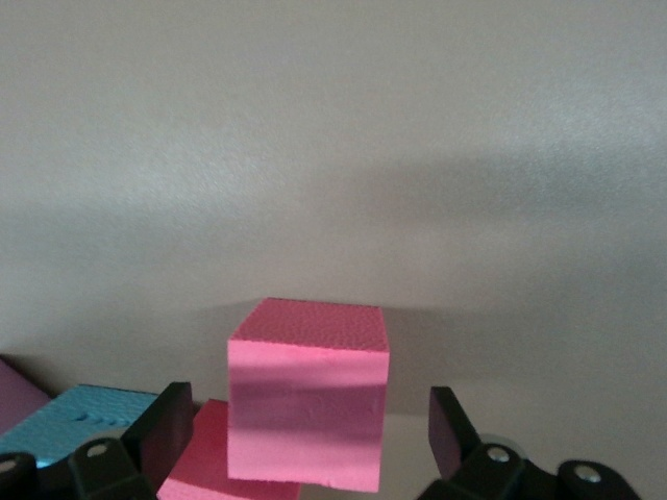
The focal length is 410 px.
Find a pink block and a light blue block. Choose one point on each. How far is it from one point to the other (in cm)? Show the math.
Pink block: at (309, 390), depth ≈ 15.1 cm
Light blue block: at (72, 413), depth ≈ 19.9 cm
Gap in the image plane ≈ 12.4 cm
Depth gap = 19.9 - 15.1 = 4.8 cm
Distance = √(gap in the image plane² + depth gap²) = √(12.4² + 4.8²) = 13.3 cm
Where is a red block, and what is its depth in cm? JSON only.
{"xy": [202, 470], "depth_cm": 17.1}
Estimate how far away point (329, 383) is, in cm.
15.0
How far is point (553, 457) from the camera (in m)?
0.213
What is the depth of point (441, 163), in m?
0.191
